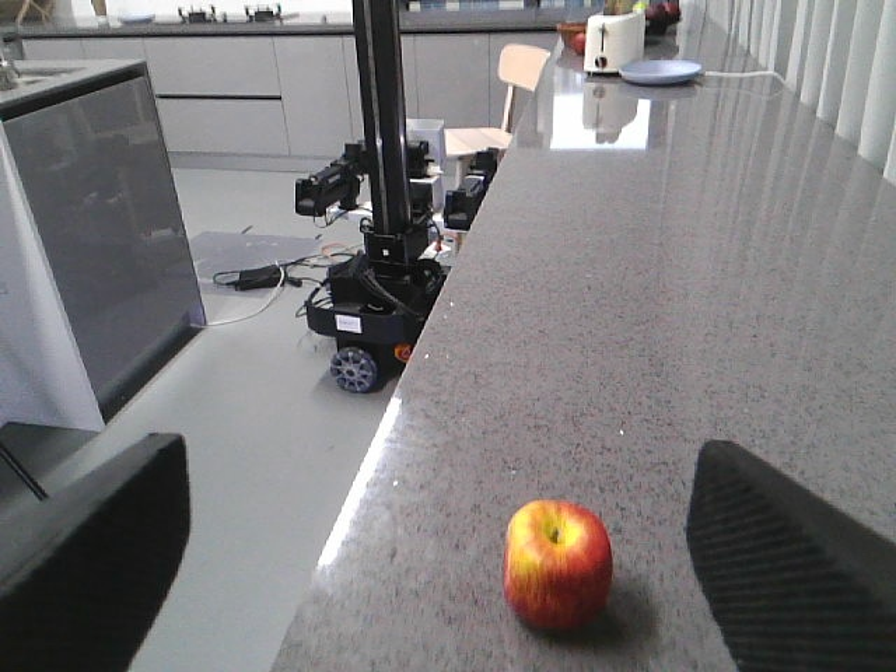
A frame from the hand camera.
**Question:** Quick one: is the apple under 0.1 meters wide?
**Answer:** Yes

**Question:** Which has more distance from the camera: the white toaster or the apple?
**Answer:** The white toaster is the farther one.

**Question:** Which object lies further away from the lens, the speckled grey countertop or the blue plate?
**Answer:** The blue plate is deeper.

